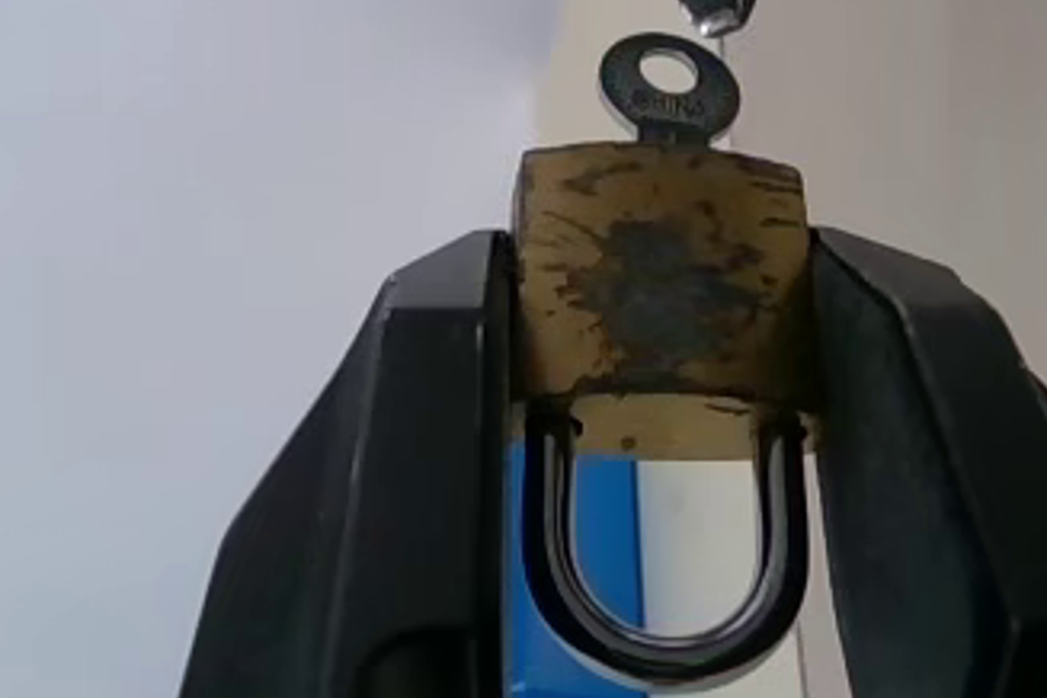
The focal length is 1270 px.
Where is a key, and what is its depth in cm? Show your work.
Pixel: (673, 84)
Edges: (603, 89), (738, 89)
Size in pixels = 738 - 603 = 135 px
Physical size: about 1.2 cm
Depth = focal length * physical size / size in pixels = 1270 * 1.2 / 135 = 11.3 cm
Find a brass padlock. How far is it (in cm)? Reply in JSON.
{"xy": [661, 280], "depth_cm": 9.3}
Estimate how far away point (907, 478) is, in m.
0.075
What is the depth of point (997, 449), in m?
0.070
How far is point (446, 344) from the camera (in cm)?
8.1
